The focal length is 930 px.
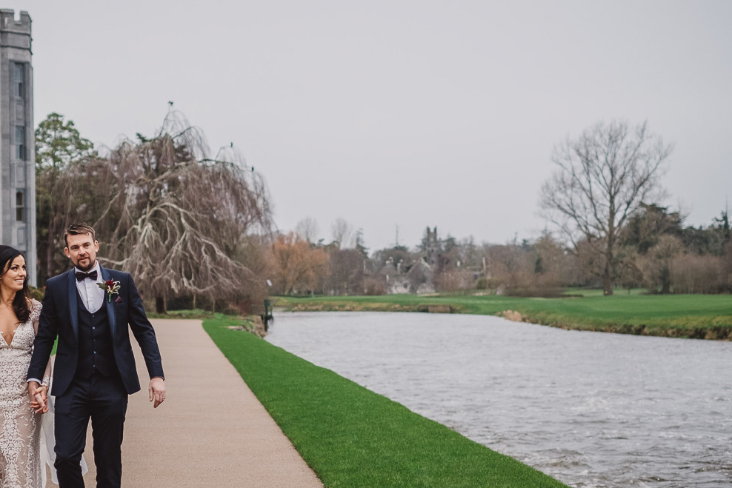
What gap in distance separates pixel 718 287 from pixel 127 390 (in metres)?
70.5

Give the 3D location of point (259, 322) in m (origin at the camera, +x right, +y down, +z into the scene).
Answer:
(-5.40, 3.98, 47.03)

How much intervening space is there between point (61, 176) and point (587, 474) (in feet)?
124

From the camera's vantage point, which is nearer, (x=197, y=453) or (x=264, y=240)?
(x=197, y=453)

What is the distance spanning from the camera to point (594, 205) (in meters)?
70.9

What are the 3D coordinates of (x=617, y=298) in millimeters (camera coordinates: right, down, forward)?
(17348, 3803, 66653)

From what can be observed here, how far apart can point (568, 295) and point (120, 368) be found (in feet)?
250

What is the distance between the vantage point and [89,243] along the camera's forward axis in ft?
19.1

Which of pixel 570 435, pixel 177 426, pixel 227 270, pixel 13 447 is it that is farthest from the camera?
pixel 227 270

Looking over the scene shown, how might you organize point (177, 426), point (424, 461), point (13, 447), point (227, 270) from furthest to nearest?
point (227, 270)
point (177, 426)
point (424, 461)
point (13, 447)

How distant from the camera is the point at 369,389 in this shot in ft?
66.8

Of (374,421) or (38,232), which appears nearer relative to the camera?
(374,421)

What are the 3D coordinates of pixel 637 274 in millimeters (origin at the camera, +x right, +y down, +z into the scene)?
(20555, 2311, 73277)

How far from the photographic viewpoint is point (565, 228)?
7188 cm

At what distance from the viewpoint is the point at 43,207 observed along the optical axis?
47182 millimetres

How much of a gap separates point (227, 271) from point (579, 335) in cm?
1607

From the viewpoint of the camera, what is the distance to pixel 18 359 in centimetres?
594

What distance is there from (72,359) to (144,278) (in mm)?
36344

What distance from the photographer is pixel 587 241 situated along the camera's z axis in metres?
71.4

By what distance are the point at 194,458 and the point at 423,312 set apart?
67555mm

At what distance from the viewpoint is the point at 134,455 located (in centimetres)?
1018

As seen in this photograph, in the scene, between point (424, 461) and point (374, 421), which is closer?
point (424, 461)

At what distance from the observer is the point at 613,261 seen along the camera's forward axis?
70543mm
